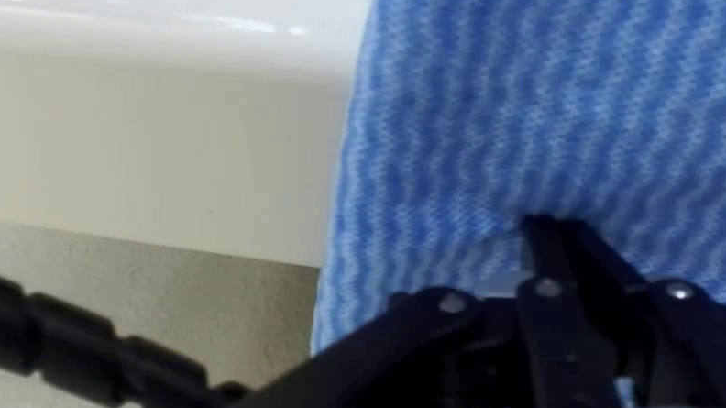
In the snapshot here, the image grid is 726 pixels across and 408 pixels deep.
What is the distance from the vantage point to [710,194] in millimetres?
152

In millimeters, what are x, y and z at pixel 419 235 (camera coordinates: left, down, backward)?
(-14, 8, -165)

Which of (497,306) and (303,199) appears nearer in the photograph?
(497,306)

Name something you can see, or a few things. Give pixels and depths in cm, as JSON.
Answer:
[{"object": "blue towel", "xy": [668, 58], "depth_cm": 13.8}]

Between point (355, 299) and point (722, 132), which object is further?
point (355, 299)

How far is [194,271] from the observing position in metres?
0.393

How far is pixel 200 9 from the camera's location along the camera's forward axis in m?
0.172

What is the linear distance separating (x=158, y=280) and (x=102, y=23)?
0.798 ft

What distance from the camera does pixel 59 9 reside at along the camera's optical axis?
174 mm

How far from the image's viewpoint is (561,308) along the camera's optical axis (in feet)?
0.377

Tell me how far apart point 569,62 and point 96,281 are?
328 mm

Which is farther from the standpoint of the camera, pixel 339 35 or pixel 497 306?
pixel 339 35

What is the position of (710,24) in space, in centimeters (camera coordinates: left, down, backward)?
(-7.3, -3.8, -13.3)

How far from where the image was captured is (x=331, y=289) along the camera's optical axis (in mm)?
175

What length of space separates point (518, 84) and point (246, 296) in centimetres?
26.4

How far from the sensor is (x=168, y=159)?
0.192 meters

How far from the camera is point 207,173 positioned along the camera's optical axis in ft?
0.632

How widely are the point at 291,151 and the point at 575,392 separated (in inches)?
4.40
